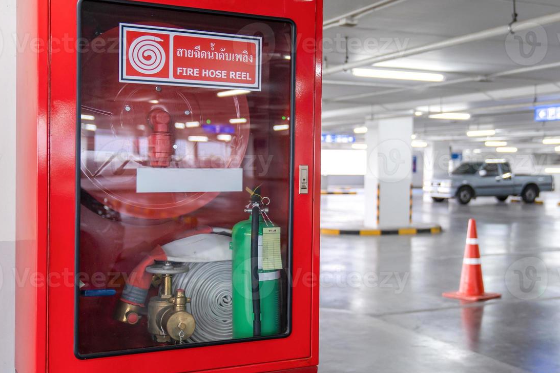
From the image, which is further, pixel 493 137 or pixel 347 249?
pixel 493 137

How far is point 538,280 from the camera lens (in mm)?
8120

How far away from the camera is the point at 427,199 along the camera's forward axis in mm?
27487

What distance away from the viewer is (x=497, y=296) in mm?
7055

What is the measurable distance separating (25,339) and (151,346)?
0.42 metres

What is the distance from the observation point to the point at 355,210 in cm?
2006

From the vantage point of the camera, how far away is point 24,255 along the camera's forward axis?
2.30 m

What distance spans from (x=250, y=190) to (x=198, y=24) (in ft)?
2.06

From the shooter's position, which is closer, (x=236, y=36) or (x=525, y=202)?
(x=236, y=36)

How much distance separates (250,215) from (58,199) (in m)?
0.73

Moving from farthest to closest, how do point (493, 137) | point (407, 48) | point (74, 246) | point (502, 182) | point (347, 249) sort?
point (493, 137) → point (502, 182) → point (347, 249) → point (407, 48) → point (74, 246)

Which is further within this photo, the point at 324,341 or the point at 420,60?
the point at 420,60

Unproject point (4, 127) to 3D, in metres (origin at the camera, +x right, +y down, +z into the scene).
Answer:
(-1.02, -0.22, 2.46)

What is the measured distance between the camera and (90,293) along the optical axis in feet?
7.52

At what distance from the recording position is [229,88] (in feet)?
7.77

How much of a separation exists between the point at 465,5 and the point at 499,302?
121 inches

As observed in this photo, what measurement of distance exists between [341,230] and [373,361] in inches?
355

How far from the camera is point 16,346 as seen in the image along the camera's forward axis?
2.45 m

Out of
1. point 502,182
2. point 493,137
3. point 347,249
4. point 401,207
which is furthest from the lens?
point 493,137

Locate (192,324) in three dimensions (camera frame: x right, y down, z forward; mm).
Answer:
(-314, 497, 2395)

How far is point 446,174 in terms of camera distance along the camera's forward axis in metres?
25.6

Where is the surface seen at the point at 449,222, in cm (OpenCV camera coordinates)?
(433, 91, 1683)

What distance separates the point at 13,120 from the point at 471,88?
12.0 metres
